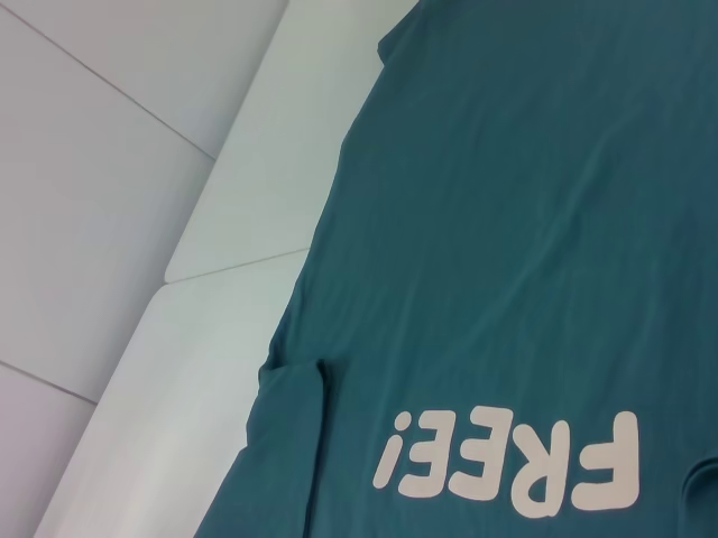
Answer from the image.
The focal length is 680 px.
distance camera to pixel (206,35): 1.012 metres
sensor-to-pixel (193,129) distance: 0.983 metres
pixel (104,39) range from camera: 0.910 metres
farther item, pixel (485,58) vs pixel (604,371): Pixel (485,58)
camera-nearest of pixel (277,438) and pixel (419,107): Pixel (277,438)
